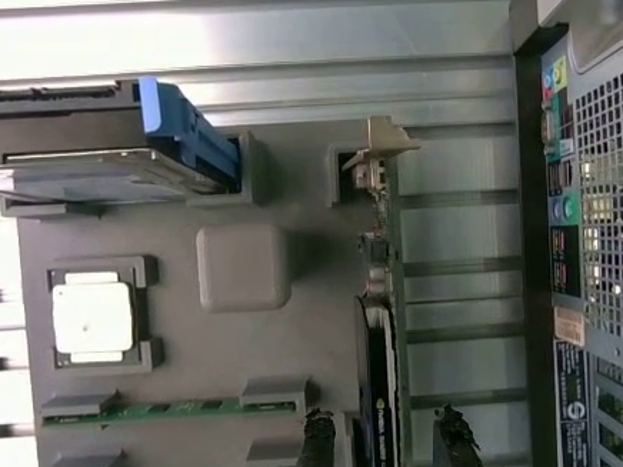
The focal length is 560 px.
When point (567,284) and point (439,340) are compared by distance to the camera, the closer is point (567,284).
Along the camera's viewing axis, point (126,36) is 34 centimeters out.
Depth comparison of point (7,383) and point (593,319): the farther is point (7,383).
